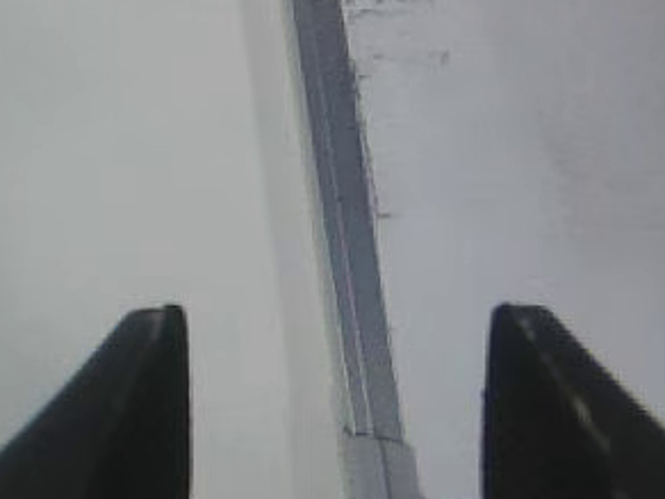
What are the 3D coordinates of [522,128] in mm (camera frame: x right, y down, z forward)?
(63, -40, 372)

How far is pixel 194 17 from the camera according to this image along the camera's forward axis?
372 mm

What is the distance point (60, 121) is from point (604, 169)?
0.182m

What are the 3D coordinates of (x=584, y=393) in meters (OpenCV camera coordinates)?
(0.021, 0.012, 0.099)

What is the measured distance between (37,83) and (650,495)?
31.6 centimetres

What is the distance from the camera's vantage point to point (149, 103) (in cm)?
37.0

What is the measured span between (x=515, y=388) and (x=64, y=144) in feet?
0.939

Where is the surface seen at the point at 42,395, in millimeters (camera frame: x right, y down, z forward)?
(-92, 46, 366)

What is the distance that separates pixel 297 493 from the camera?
373mm

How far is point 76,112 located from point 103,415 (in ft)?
0.943

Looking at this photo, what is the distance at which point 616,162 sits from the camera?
375 millimetres

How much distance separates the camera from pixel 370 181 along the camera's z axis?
0.368 meters

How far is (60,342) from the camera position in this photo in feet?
1.203

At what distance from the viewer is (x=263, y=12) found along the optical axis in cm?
37.4

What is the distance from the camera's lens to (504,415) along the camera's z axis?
111mm

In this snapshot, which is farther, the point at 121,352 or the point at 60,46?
the point at 60,46

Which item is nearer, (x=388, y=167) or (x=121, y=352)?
(x=121, y=352)

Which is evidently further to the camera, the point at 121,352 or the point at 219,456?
the point at 219,456

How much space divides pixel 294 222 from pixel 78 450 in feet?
0.936

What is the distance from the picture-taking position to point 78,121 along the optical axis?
1.207 feet

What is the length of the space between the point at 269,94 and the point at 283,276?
0.200 feet
